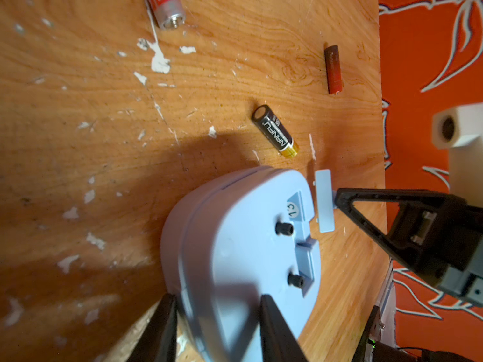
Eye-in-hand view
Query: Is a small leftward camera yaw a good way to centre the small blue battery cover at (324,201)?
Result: no
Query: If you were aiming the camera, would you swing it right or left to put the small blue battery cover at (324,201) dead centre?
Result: right
